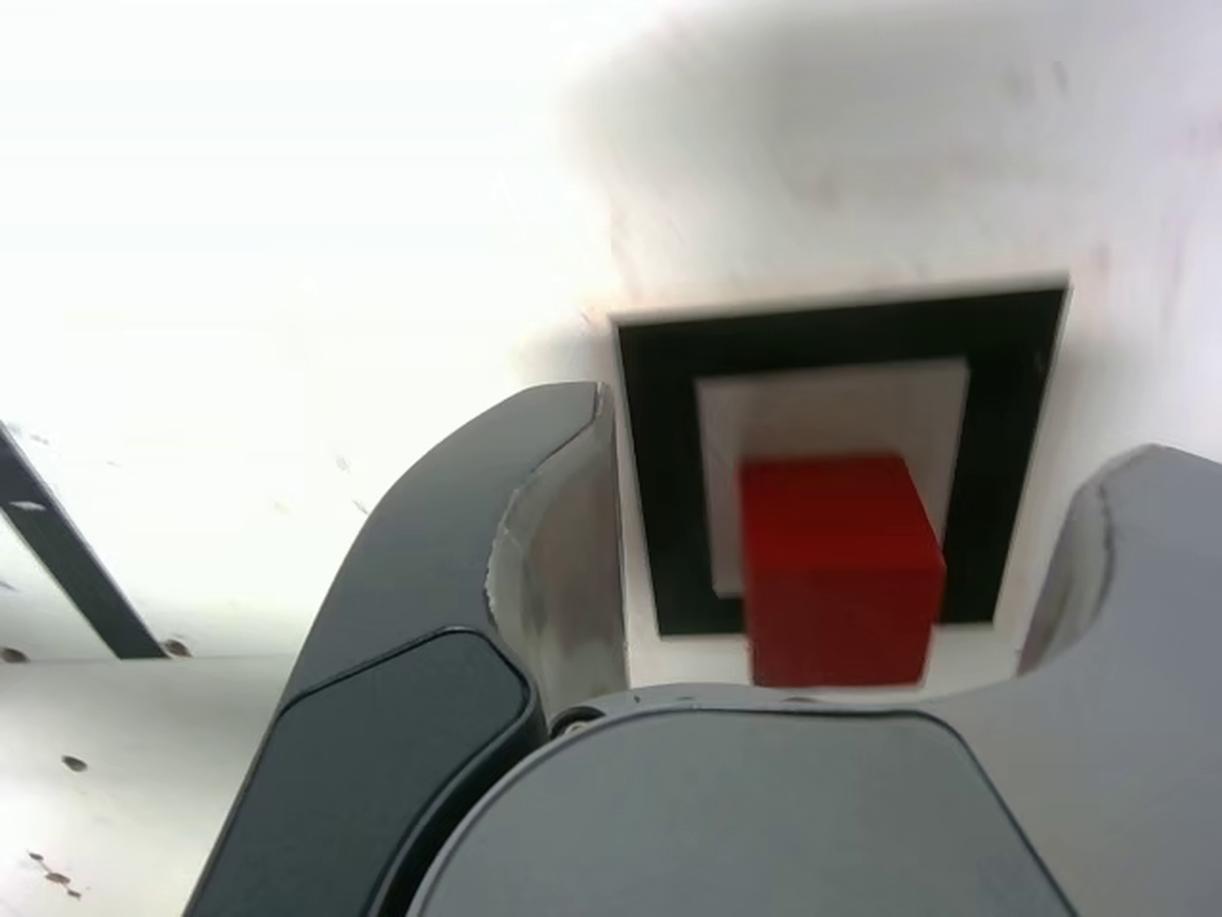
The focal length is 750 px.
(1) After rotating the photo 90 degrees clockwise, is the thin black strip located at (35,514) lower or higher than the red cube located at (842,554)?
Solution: higher
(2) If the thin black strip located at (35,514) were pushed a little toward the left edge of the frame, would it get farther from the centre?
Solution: yes
